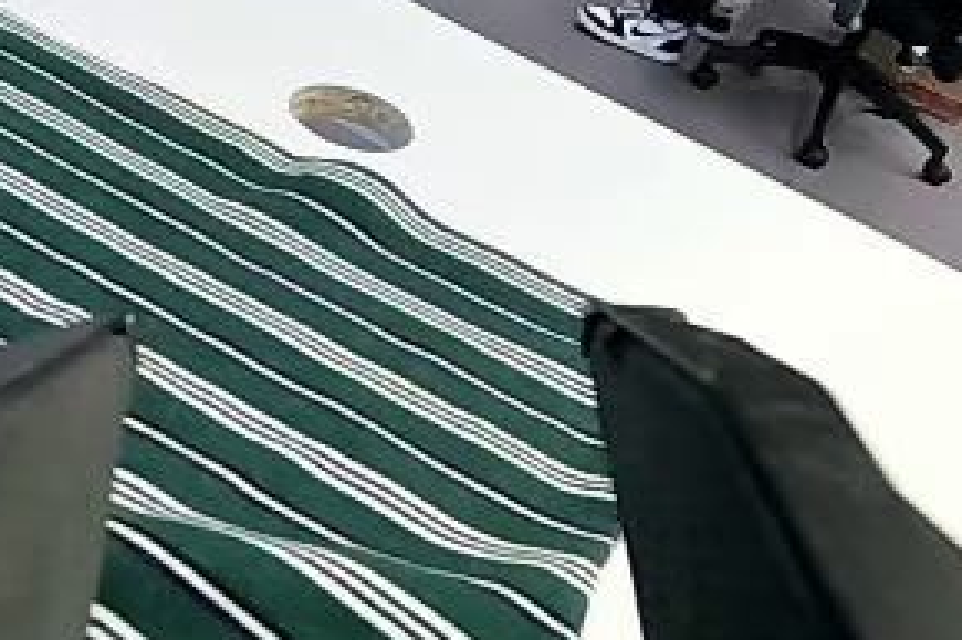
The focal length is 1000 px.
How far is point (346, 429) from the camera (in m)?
0.262
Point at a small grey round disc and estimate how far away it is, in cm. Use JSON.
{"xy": [353, 117], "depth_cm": 39.3}
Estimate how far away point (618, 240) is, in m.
0.373
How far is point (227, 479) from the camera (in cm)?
23.9
